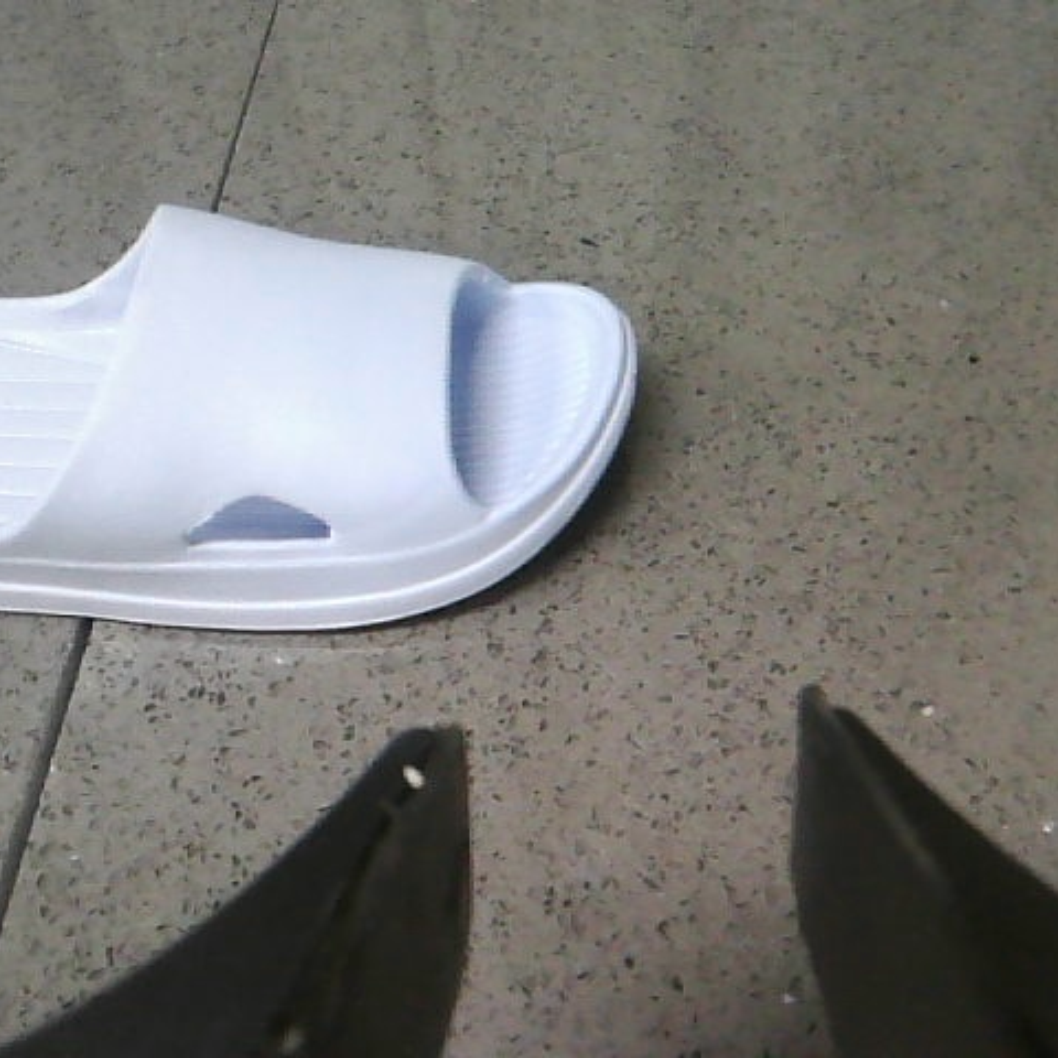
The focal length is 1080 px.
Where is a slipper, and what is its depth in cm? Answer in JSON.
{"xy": [263, 428], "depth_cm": 24.5}
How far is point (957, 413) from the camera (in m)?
0.310
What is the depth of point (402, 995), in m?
0.088
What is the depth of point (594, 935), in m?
0.222
